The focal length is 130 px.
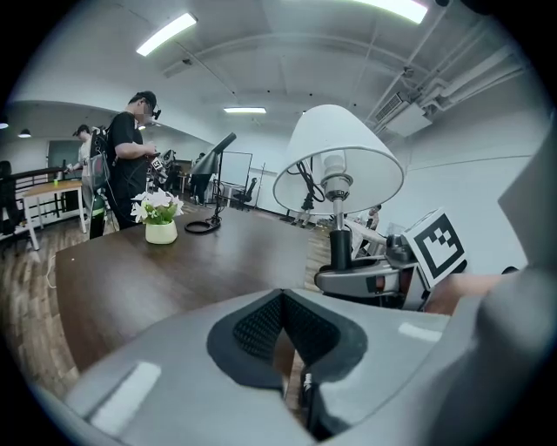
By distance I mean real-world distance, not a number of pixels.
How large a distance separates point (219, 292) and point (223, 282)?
0.036 m

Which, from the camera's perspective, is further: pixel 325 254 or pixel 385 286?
pixel 325 254

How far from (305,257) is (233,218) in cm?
55.6

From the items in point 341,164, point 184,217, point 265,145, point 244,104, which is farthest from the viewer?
point 265,145

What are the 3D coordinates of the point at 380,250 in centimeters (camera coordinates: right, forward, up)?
(213.4, 233.3, -54.8)

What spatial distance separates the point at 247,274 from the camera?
388 millimetres

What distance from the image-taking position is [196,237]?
51.5cm

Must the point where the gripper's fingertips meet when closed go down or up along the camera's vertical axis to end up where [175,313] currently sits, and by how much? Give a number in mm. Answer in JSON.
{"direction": "down", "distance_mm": 131}

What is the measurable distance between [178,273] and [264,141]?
4534 mm

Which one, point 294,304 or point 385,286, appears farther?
point 385,286

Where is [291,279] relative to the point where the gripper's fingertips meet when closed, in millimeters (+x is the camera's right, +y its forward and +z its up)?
(32, 308, -130)

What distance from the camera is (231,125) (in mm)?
3886

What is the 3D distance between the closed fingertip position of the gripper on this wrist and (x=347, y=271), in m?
0.113

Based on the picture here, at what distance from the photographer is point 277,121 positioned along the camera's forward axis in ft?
11.348

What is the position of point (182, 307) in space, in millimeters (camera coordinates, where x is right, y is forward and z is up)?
(-210, 219, -180)

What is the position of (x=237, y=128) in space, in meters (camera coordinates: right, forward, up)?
(-1.466, 3.873, 3.354)

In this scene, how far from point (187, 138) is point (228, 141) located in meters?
4.927

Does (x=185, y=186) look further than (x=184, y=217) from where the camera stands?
Yes

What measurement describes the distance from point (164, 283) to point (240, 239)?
0.378 metres

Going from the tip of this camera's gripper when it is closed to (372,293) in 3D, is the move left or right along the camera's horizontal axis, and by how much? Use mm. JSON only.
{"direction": "right", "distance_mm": 118}

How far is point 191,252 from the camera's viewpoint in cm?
41.3

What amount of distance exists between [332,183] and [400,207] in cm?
288.5

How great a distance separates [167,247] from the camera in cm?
38.6

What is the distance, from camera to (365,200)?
26.7cm

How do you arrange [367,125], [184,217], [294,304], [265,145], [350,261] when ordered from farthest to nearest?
[265,145] > [367,125] > [184,217] > [350,261] > [294,304]

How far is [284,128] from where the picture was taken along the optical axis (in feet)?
11.898

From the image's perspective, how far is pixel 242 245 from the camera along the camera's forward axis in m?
0.558
